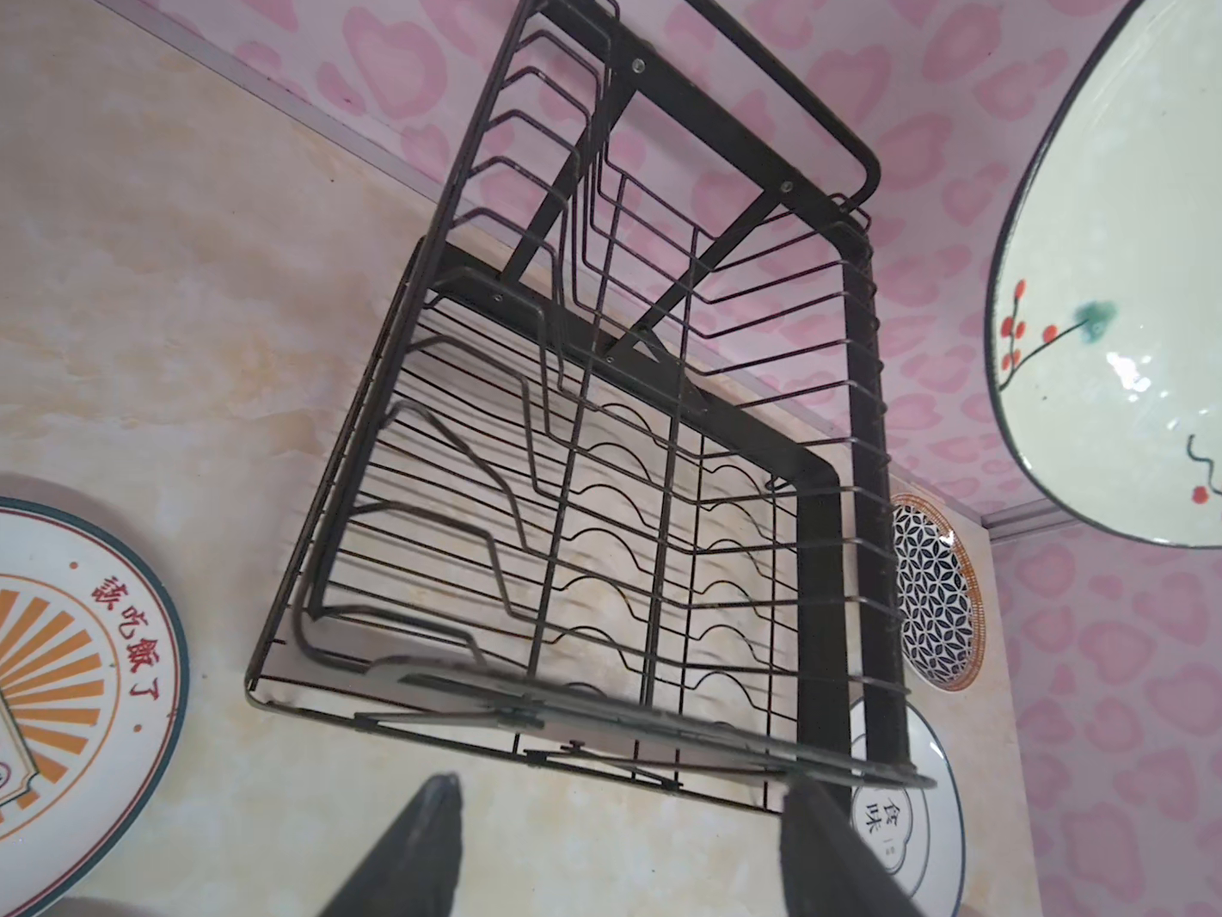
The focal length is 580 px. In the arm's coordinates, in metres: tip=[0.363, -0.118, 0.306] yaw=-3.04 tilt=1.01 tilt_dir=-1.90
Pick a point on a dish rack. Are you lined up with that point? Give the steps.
Dish rack: pixel (537, 430)
Spot straight below the gripper: (323, 763)
Offset right in the image ≈ 0.111 m
Offset up in the image ≈ 0.221 m
Image right, in the arm's axes = (cos(yaw), sin(yaw)) = (cos(-3.04), sin(-3.04)) = (-0.995, -0.101)
Image up, in the arm's axes = (-sin(yaw), cos(yaw)) = (0.101, -0.995)
Move = offset right × image right + offset up × image up = 0.111 × (-0.995, -0.101) + 0.221 × (0.101, -0.995) = (-0.088, -0.231) m
Goal = tip + move = (0.363, -0.118) + (-0.088, -0.231) = (0.275, -0.349) m
Distance to move = √((-0.088)² + (-0.231)²) = 0.247 m
Lined up (within 0.02 m)? 0.247 ≥ 0.02, so no
